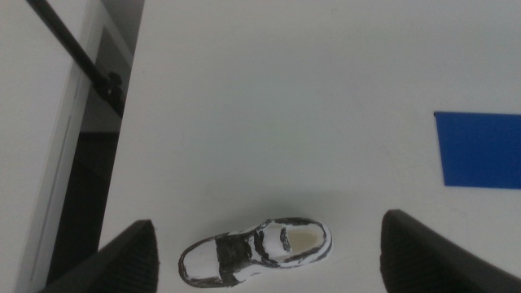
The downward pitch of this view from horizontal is 65 deg.
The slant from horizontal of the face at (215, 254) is 18 deg.
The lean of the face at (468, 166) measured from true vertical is 89 deg.
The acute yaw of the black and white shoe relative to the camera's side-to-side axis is 13 deg.
